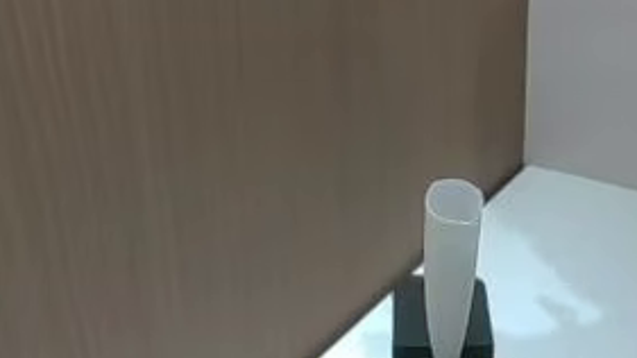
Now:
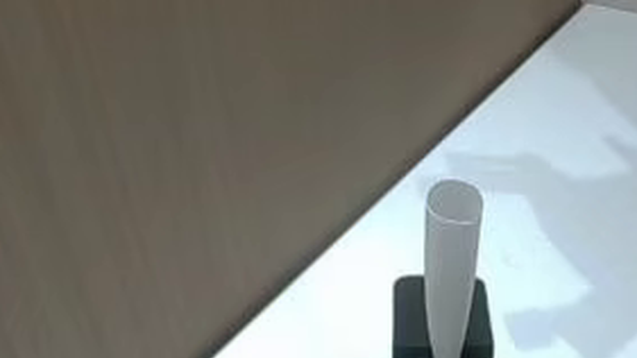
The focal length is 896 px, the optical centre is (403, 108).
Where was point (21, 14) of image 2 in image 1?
[2, 189]
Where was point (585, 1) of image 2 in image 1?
[528, 162]
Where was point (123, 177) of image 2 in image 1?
[82, 333]
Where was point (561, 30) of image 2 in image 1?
[503, 190]
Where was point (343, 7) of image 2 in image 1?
[294, 175]
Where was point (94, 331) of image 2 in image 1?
out of view
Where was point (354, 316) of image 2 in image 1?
out of view
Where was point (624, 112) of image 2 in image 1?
[558, 270]
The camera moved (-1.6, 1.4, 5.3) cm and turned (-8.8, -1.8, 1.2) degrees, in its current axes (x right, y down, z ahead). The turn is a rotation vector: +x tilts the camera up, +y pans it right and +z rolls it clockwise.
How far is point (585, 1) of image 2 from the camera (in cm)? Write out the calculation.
In image 1: (528, 162)
Lens distortion: small
With the camera's turn undone = (528, 162) rotated by (8.8, 1.8, -1.2) degrees = (557, 21)
Shift in x = 557 − 585 = -28 px
Pixels from centre = 557 − 403 = 154 px
Depth = (focal length × move right − pixels from centre × move ahead) ÷ shift = (896 × (-1.6) − 154 × 5.3) ÷ (-28) = (-1433.6 − 816.2) ÷ (-28) = -2249.8 ÷ (-28) = 80.4 cm
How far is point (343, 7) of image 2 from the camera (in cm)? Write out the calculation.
In image 1: (294, 175)
Lens distortion: small
With the camera's turn undone = (294, 175) rotated by (8.8, 1.8, -1.2) degrees = (322, 39)
Shift in y = 39 − 7 = 32 px
Pixels from centre = 39 − 108 = -69 px
Depth = (focal length × move down − pixels from centre × move ahead) ÷ shift = (896 × 1.4 − (-69) × 5.3) ÷ 32 = (1254.4 − (-365.7)) ÷ 32 = 1620.1 ÷ 32 = 50.6 cm
